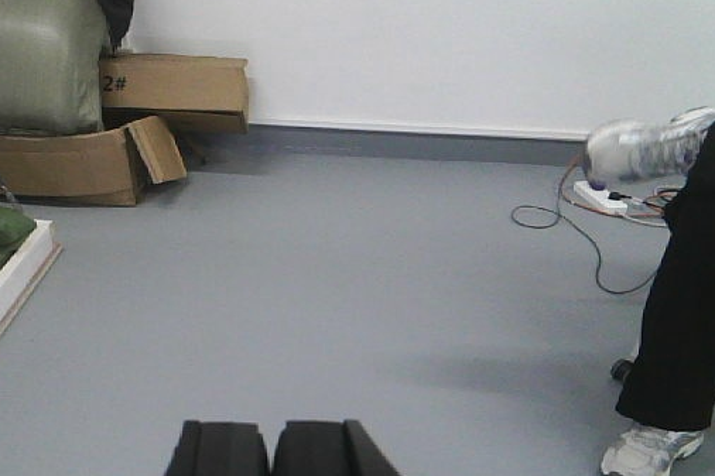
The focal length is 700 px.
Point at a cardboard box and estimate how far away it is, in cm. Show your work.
Location: (201, 93)
Edge pixels: (173, 127), (175, 55)
Apparent size = sqrt((175 - 173)^2 + (127 - 55)^2) = 72 px
Real size: about 24.6 cm
Distance = focal length * real size / apparent size = 700 * 24.6 / 72 = 239.2 cm
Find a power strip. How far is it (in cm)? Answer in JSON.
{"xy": [605, 206], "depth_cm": 236.5}
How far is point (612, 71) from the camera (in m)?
2.48
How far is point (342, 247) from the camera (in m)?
2.12
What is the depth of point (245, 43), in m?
2.57
